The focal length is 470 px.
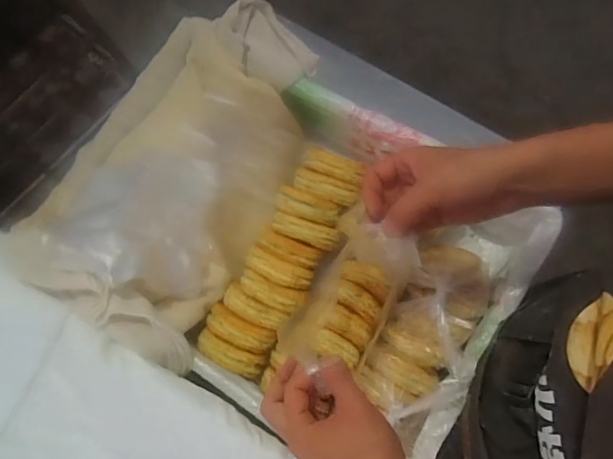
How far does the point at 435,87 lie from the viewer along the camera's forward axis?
5.509ft

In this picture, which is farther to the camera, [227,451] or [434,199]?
[227,451]

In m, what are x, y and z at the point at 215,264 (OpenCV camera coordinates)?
(-0.128, 0.049, 0.666)

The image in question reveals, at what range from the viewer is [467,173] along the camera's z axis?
396 mm

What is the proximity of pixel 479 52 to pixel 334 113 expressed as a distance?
1.270 m

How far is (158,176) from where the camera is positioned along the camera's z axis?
0.621 meters

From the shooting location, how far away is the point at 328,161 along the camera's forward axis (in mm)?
671

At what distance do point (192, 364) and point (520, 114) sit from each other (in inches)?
60.06

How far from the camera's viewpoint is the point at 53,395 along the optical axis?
568mm

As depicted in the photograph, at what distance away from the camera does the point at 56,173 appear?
3.711ft

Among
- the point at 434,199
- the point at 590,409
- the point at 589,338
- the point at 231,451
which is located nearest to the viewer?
the point at 590,409

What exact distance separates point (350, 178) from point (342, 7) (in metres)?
1.238

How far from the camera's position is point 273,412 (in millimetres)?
443

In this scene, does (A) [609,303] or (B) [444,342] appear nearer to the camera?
(A) [609,303]

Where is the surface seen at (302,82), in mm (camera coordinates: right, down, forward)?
(-5, -202, 649)

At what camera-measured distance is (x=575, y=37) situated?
1663mm

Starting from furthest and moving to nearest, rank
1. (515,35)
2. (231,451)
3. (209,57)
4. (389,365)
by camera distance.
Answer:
(515,35) > (209,57) > (389,365) > (231,451)

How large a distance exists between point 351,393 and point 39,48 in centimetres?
123.5

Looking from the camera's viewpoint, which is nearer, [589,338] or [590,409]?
[590,409]

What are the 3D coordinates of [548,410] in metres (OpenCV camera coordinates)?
(0.180, 0.135, 0.347)

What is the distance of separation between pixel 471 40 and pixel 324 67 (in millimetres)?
1158

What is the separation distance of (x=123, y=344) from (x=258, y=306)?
170 millimetres

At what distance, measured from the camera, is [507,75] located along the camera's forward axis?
5.533 feet
